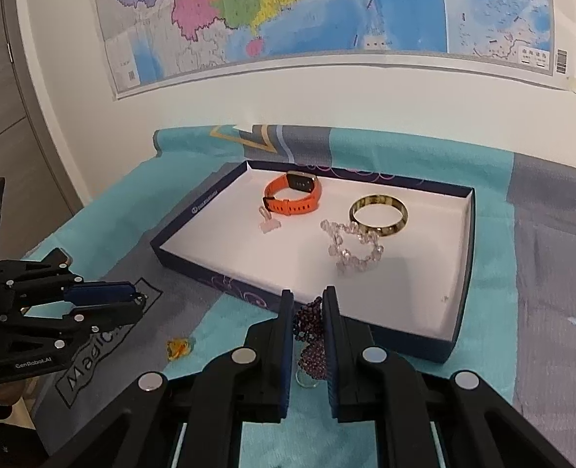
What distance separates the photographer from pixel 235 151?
52.4 cm

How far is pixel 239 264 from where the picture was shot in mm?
295

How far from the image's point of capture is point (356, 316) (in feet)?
0.737

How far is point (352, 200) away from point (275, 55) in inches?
9.82

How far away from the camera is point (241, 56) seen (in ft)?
1.371

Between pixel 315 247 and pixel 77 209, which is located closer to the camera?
pixel 315 247

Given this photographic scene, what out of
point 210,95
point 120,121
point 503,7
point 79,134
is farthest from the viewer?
point 79,134

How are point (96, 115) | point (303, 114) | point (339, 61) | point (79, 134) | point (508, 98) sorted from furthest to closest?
1. point (79, 134)
2. point (96, 115)
3. point (303, 114)
4. point (339, 61)
5. point (508, 98)

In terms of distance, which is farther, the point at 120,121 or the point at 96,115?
the point at 96,115

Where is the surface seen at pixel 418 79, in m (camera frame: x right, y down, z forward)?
(0.159, -0.191, 0.311)

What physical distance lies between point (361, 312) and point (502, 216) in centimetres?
19.0

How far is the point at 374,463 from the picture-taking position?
0.137 metres

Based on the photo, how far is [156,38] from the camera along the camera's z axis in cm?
47.5

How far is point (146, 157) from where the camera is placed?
29.60 inches

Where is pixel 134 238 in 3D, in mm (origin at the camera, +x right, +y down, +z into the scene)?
(-208, 7, 371)

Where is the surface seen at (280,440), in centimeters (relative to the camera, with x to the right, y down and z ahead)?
(-0.7, 13.4, 16.2)

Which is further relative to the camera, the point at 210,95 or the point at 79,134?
the point at 79,134

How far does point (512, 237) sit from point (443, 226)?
0.077 metres

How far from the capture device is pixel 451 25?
0.802 ft

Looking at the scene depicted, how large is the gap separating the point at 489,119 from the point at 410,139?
11.1 centimetres

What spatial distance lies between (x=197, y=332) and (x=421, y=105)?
359 mm

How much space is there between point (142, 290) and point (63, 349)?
15.7 centimetres

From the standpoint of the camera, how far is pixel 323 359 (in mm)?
124
